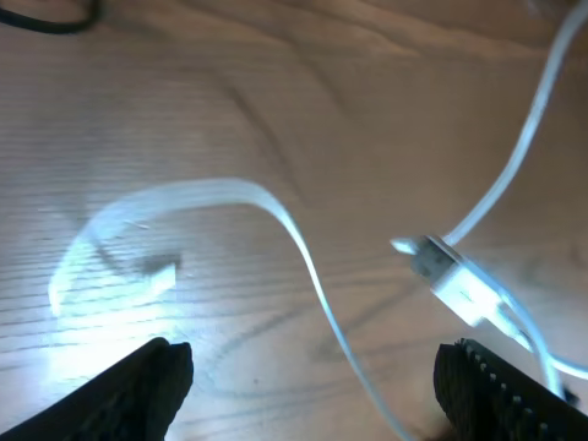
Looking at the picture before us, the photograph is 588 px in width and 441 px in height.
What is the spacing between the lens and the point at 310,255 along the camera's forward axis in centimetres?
28.6

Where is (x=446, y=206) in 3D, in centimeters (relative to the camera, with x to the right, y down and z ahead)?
(12.7, -1.2, 32.6)

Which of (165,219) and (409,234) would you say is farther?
(409,234)

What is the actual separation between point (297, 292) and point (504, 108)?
22.8cm

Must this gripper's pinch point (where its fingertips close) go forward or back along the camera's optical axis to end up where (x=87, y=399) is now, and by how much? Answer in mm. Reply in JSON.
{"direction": "back", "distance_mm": 29}

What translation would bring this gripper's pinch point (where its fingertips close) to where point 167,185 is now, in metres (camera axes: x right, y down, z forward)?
(-0.077, -0.054, 0.139)

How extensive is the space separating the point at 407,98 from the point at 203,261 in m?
0.18

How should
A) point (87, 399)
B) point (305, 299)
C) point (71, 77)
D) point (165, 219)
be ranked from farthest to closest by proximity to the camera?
point (305, 299) > point (165, 219) > point (71, 77) > point (87, 399)

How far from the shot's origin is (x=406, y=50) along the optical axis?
0.27 meters

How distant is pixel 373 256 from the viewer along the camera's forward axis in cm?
30.9

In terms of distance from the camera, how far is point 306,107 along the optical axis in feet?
0.83

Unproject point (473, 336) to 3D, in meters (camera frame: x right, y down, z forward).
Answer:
(0.180, 0.116, 0.388)

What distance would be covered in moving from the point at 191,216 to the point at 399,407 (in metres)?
0.27

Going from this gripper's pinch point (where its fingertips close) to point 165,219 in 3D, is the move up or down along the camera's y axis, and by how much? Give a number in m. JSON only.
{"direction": "up", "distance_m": 0.034}

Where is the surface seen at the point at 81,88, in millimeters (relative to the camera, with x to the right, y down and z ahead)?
(-107, -66, 205)

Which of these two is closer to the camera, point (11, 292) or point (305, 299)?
point (11, 292)

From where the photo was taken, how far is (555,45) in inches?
12.81

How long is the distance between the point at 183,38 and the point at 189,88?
0.03m

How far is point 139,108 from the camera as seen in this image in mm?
218

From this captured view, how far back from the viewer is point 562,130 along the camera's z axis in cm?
35.8

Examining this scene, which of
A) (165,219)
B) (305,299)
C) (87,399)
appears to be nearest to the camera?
(87,399)

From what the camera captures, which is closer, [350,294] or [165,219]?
[165,219]

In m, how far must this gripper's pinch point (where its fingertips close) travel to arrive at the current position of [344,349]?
0.24

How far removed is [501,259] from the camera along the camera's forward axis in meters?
0.37

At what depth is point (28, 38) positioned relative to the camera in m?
0.19

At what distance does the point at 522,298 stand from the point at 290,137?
0.31m

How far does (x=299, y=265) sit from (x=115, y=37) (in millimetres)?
175
